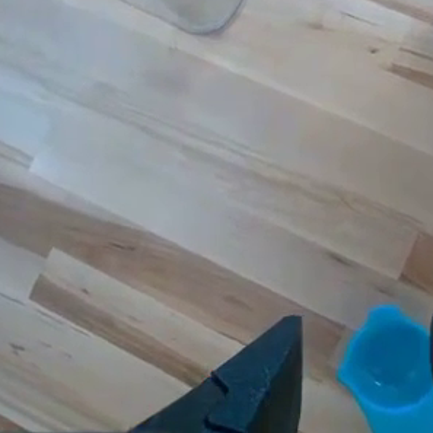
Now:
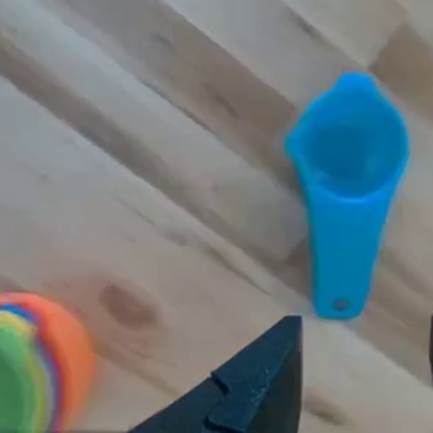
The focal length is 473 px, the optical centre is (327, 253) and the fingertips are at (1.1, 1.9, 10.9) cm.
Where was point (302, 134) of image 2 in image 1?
[351, 360]
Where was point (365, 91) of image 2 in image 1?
[393, 322]
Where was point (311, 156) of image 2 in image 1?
[359, 378]
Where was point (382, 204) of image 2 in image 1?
[428, 408]
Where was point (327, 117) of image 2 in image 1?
[366, 343]
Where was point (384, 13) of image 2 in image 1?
[401, 228]
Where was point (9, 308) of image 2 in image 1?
out of view
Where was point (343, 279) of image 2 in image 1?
out of view
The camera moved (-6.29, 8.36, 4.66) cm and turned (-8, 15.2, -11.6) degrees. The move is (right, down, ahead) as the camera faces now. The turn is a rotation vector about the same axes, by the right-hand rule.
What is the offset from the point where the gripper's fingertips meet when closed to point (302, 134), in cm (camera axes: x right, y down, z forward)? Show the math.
Match in image 1: (351, 360)
Lens distortion: small
Without the rotation = (351, 360) rotated by (8, -15.2, 11.6) degrees = (210, 284)
Disparity in y = 284 - 134 = 150 px
Pixels from centre = 284 - 253 = 31 px
Depth = (focal length * move down - pixels from centre * move ahead) / disparity = (473 * 8.36 - 31 * 4.66) / 150 = (3954.28 - 144.46) / 150 = 3809.82 / 150 = 25.4 cm
Right of the camera = (x - centre x) * depth / focal length = (302 - 327) * 25.4 / 473 = -1.3 cm
Down from the camera = (y - centre y) * depth / focal length = (134 - 253) * 25.4 / 473 = -6.4 cm
From the fingertips = (right, down, depth) - fingertips = (-1.3, -6.4, 25.4) - (1.1, 1.9, 10.9) = (-2.4, -8.3, 14.5) cm
Between the fingers? no
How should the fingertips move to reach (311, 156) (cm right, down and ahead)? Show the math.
Match in image 1: (359, 378)
Lens distortion: small
Without the rotation = (359, 378) rotated by (8, -15.2, 11.6) degrees = (214, 303)
Disparity in y = 303 - 156 = 147 px
Pixels from centre = 303 - 253 = 50 px
Depth = (focal length * move down - pixels from centre * move ahead) / disparity = (473 * 8.36 - 50 * 4.66) / 147 = (3954.28 - 233) / 147 = 3721.28 / 147 = 25.3 cm
Right of the camera = (x - centre x) * depth / focal length = (311 - 327) * 25.3 / 473 = -0.9 cm
Down from the camera = (y - centre y) * depth / focal length = (156 - 253) * 25.3 / 473 = -5.2 cm
From the fingertips = (right, down, depth) - fingertips = (-0.9, -5.2, 25.3) - (1.1, 1.9, 10.9) = (-2.0, -7.1, 14.4) cm
Between the fingers? no
